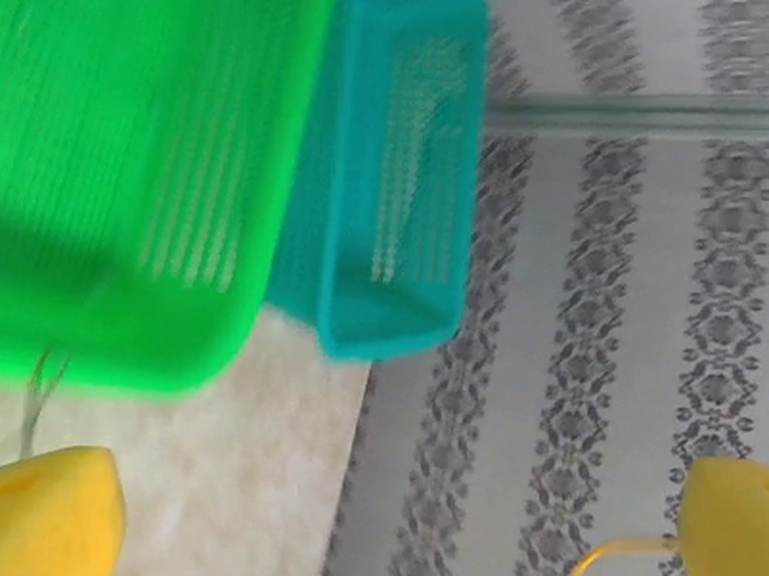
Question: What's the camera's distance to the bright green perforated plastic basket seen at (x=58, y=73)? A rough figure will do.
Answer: 43 cm

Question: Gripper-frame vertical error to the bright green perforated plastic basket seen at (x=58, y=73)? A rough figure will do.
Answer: down by 4 cm

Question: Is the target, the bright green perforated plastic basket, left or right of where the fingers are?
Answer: left

